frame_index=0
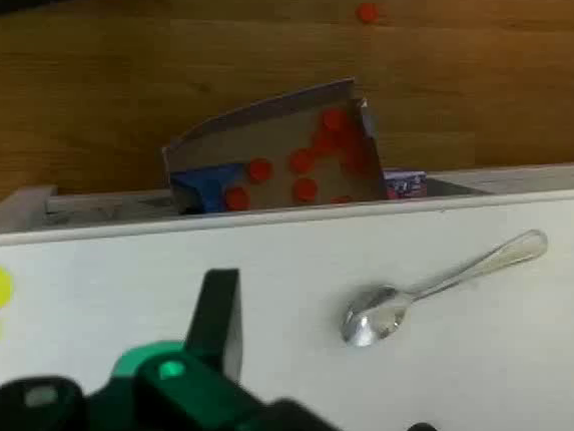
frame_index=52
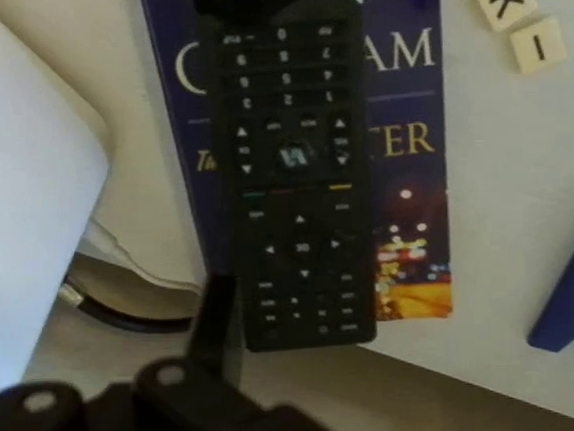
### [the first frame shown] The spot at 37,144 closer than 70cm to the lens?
no

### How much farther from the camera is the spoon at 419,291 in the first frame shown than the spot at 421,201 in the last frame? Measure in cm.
28.3

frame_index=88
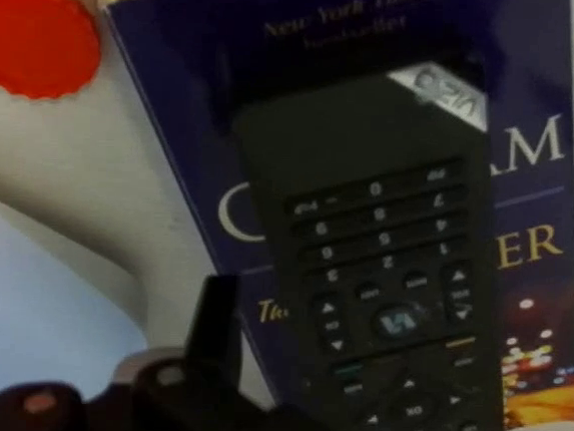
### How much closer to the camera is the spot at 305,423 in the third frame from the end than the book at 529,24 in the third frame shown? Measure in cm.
7.8

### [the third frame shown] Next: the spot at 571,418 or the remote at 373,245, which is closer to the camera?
remote at 373,245

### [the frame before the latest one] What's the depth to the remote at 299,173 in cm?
26.4

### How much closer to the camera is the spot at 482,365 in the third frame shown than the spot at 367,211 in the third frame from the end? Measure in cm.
36.1

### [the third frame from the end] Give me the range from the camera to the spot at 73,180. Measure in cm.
111.9

